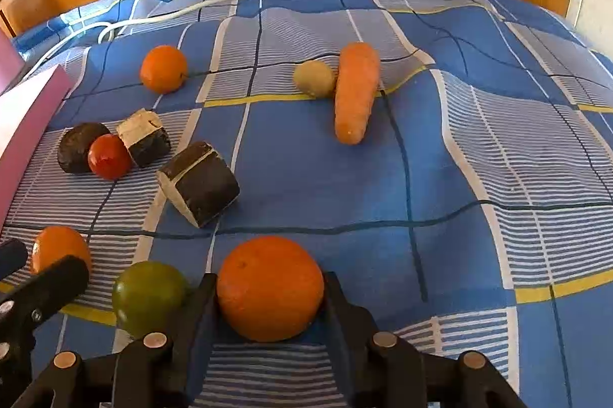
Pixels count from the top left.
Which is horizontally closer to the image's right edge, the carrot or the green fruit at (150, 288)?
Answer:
the carrot
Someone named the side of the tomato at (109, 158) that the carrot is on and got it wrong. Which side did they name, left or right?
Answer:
left
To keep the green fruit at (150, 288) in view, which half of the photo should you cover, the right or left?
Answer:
right
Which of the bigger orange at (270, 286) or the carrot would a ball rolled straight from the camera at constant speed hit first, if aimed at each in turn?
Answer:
the bigger orange
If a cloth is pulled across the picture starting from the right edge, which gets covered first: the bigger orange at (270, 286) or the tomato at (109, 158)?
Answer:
the bigger orange
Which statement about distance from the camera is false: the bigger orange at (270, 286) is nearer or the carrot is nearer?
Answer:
the carrot is nearer
